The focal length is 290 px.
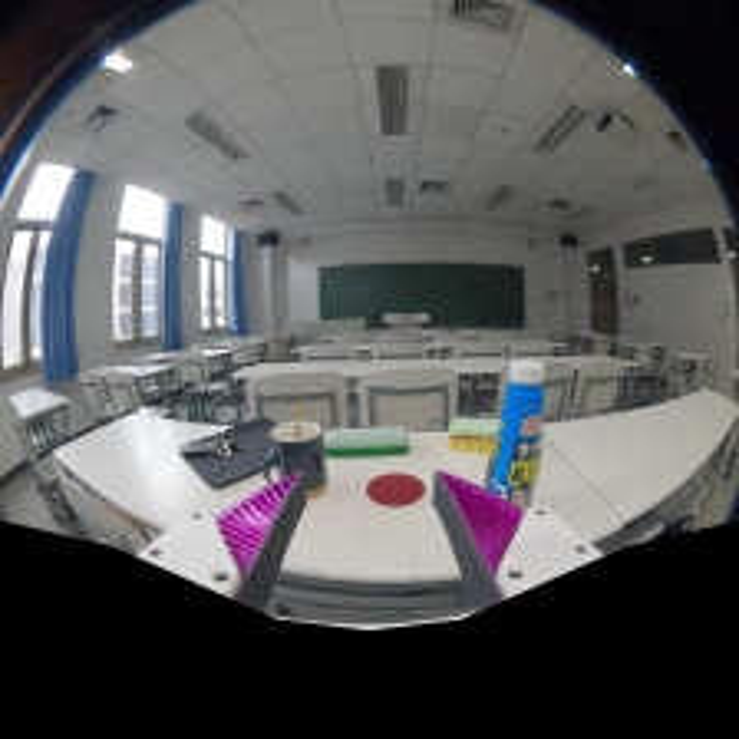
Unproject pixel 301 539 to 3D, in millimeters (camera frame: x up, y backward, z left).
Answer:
(-209, -302, 83)

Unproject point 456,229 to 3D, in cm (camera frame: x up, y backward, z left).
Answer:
(296.3, -545.3, -185.3)

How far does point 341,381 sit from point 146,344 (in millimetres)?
3981

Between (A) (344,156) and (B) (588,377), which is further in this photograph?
(A) (344,156)

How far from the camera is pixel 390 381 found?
120.2 cm

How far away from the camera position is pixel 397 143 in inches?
92.74

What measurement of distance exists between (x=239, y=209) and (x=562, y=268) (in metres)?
6.753

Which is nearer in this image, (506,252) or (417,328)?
(417,328)

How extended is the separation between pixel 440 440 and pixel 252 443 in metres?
0.397

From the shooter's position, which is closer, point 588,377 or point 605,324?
point 588,377

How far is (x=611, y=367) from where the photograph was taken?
46.58 inches

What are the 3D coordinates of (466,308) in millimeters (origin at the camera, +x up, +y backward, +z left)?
(1230, -5612, -1986)

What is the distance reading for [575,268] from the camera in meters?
4.972

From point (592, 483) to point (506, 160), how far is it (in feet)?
11.828

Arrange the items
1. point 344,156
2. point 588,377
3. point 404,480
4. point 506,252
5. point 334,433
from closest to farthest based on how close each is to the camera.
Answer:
point 404,480 → point 334,433 → point 588,377 → point 344,156 → point 506,252

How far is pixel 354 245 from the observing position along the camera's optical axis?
5764mm

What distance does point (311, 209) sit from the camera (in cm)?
437.2

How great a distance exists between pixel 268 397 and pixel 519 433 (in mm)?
1078

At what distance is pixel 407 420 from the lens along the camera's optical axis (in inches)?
49.01

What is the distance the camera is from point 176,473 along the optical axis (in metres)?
0.422

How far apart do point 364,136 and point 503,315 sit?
454.6 centimetres

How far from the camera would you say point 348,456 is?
521 millimetres

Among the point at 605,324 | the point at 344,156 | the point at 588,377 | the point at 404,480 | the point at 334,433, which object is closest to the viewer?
the point at 404,480
